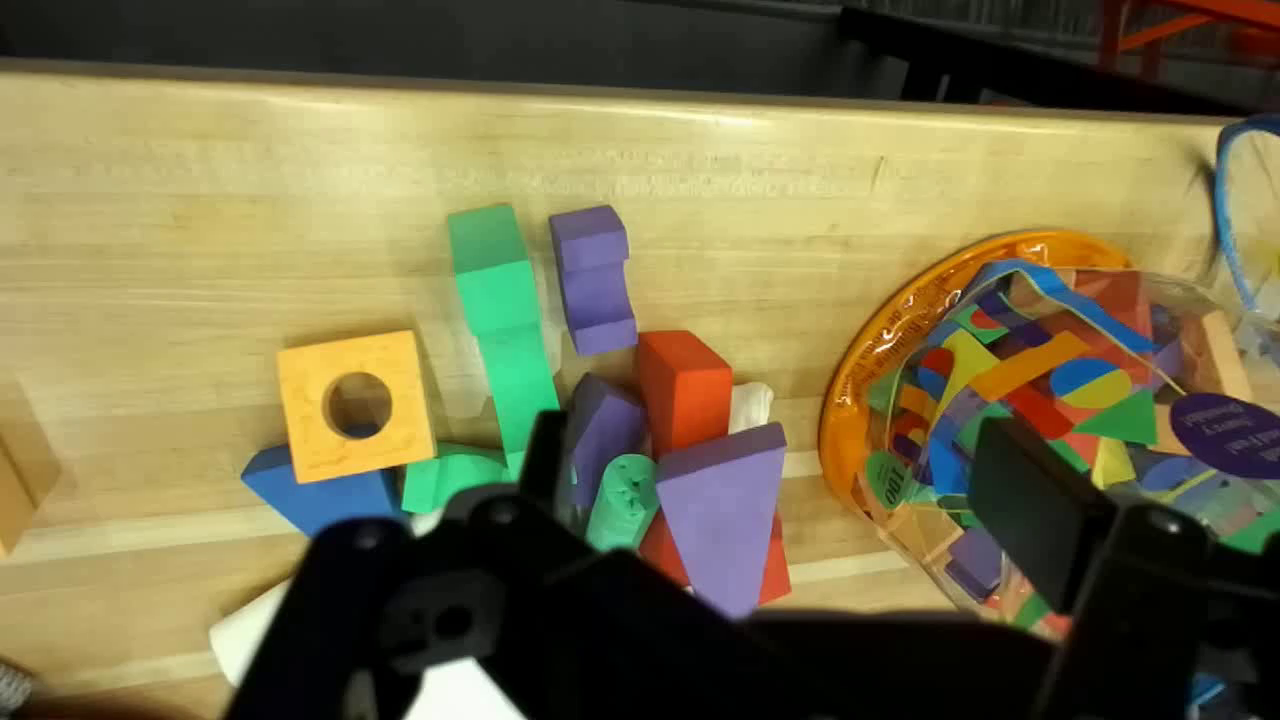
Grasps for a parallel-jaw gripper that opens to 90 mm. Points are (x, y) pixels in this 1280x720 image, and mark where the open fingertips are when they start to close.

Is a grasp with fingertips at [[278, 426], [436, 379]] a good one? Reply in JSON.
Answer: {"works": true}

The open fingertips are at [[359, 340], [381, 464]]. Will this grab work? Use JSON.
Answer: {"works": true}

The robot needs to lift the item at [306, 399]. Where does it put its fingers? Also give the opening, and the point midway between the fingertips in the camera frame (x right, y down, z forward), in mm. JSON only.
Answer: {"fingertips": [[274, 413], [438, 380]], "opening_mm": 90, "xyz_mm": [-160, 20, 417]}

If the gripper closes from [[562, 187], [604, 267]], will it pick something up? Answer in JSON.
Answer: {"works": true}

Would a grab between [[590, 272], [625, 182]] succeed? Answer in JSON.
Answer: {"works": true}

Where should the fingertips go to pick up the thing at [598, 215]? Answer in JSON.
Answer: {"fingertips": [[581, 281], [582, 174]]}

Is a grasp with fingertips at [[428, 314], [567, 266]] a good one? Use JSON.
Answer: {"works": true}

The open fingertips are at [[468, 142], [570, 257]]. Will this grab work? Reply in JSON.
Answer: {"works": false, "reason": "slips"}

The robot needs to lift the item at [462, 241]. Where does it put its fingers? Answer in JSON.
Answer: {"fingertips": [[437, 285], [548, 260]]}

